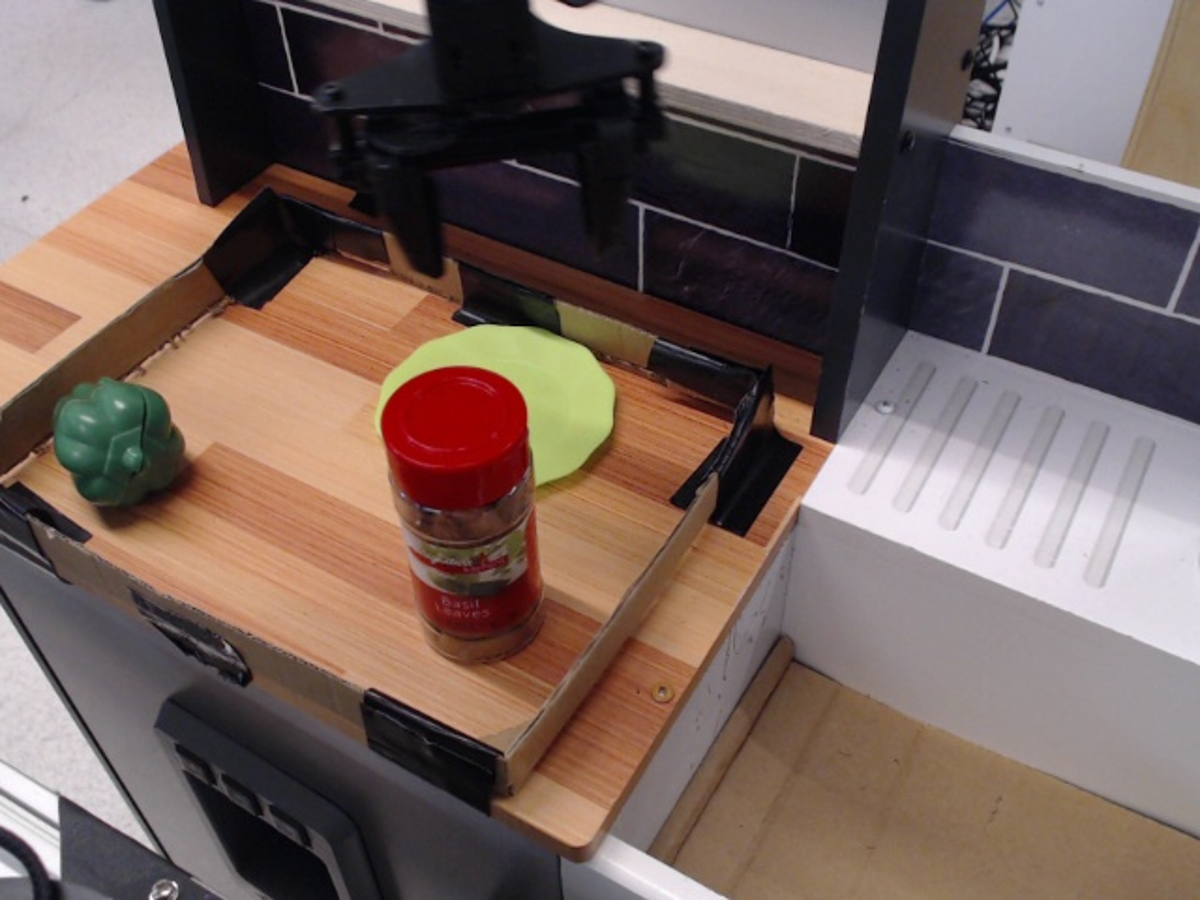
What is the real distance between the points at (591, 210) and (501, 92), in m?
0.052
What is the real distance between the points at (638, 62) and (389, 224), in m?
0.090
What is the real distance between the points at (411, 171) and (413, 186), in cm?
0.6
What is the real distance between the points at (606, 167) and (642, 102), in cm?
2.2
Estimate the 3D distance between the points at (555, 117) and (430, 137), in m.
0.039
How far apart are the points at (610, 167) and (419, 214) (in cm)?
6.1
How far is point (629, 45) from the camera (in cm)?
33.9
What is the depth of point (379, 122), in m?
0.340
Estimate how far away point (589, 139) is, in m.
0.341
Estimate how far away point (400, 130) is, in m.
0.349
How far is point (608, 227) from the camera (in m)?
0.369
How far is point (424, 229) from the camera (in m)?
0.357
